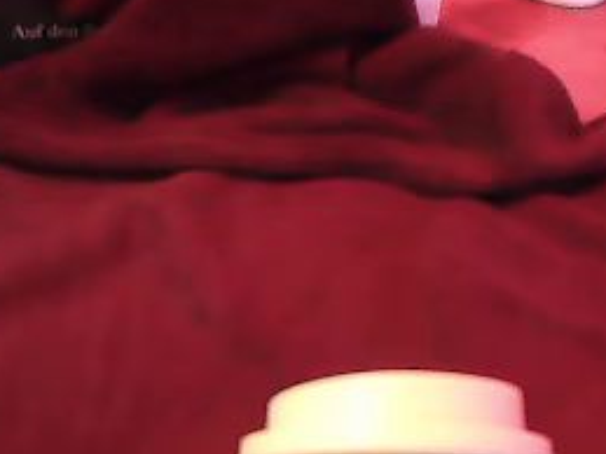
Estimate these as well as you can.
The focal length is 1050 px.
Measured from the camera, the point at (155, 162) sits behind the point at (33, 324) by 74 mm.
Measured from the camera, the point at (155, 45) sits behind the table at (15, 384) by 105 mm.
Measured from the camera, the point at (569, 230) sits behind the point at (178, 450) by 118 mm.
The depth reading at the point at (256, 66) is 466 mm.
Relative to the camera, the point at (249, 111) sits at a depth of 466 mm.
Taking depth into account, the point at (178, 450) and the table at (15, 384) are 59 mm apart.
